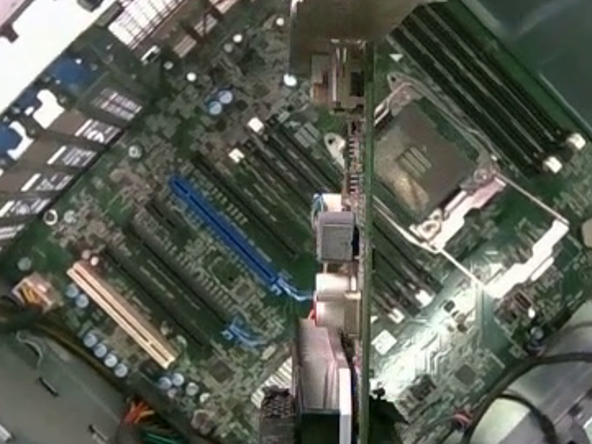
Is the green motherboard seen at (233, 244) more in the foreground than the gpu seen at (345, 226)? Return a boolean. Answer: false
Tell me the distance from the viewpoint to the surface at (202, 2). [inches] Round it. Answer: 15 inches
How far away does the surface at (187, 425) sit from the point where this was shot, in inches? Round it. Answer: 16 inches
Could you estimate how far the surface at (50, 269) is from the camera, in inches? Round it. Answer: 16 inches
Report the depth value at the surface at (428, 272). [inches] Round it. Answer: 16 inches
